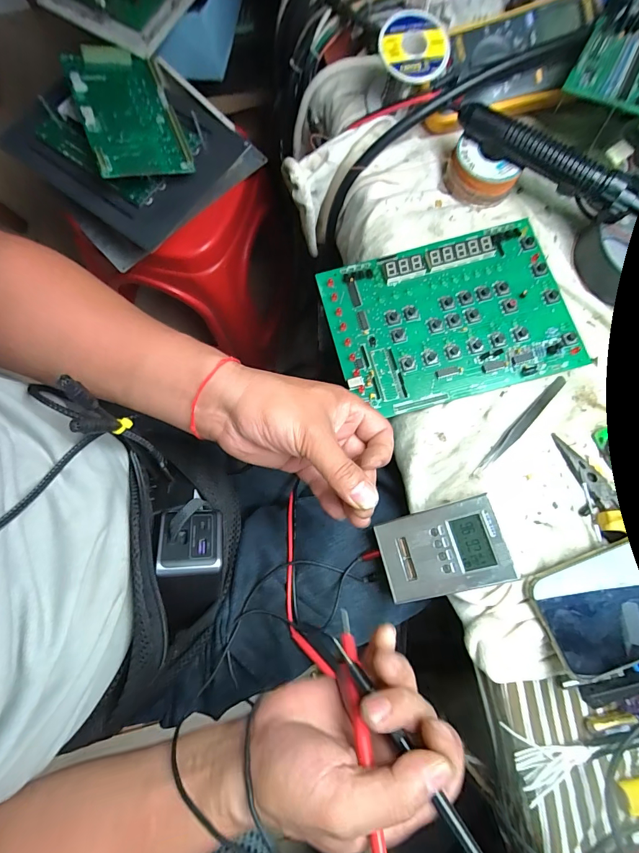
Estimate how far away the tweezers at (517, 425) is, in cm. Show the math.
Opposite edges: (565, 378), (473, 475)
Actual span across the view ≈ 12.0 cm
Apparent span = √((565 - 473)² + (475 - 378)²) = 134 px
Focal length ≈ 390 px
Depth = focal length · actual span / apparent span = 390 · 12.0 / 134 = 34.9 cm
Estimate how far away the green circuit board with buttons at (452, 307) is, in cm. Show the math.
Opposite edges: (334, 350), (559, 291)
Actual span across the view ≈ 21.9 cm
Apparent span = √((559 - 334)² + (350 - 291)²) = 233 px
Depth = focal length · actual span / apparent span = 390 · 21.9 / 233 = 36.7 cm
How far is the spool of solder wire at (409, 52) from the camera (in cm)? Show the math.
Opposite edges: (413, 9), (414, 85)
Actual span across the view ≈ 7.1 cm
Apparent span = √((414 - 413)² + (85 - 9)²) = 76 px
Depth = focal length · actual span / apparent span = 390 · 7.1 / 76 = 36.4 cm
